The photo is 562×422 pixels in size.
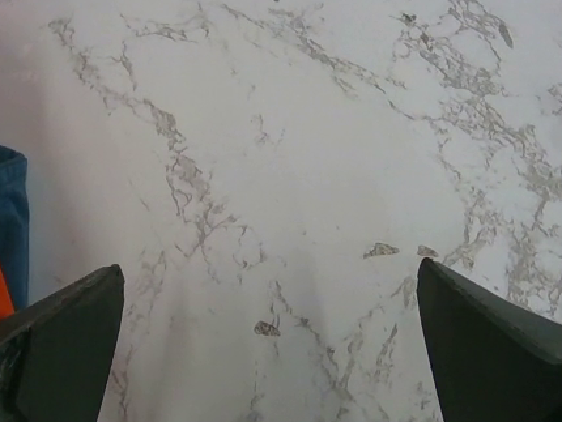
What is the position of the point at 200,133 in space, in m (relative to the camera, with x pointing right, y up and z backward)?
(-0.040, 0.039, -0.257)

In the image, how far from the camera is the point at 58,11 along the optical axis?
0.974 feet

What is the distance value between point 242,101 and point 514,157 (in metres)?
0.140

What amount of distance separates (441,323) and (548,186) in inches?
6.01

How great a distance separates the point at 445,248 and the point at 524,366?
0.483 feet

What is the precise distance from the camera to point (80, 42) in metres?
0.286

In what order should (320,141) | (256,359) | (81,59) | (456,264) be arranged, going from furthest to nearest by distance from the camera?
(81,59) > (320,141) > (456,264) > (256,359)

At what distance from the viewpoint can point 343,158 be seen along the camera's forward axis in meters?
0.253

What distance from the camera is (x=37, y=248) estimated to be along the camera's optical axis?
0.738ft

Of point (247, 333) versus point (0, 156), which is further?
point (0, 156)

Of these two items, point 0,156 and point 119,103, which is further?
point 119,103

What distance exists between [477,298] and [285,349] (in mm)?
108

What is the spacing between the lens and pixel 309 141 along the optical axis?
0.843 feet

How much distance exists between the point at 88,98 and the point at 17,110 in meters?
0.036

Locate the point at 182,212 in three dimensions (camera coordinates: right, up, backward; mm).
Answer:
(-45, -1, -236)

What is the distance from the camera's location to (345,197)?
0.242 meters

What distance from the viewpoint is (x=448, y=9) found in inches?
12.07

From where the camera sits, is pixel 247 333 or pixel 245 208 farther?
pixel 245 208

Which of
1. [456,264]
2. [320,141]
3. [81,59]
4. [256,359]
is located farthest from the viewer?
[81,59]

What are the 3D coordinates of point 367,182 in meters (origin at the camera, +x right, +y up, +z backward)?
(0.042, 0.014, -0.247)

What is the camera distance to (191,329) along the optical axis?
21.0cm

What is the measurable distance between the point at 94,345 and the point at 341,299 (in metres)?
0.118

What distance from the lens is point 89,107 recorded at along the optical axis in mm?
264
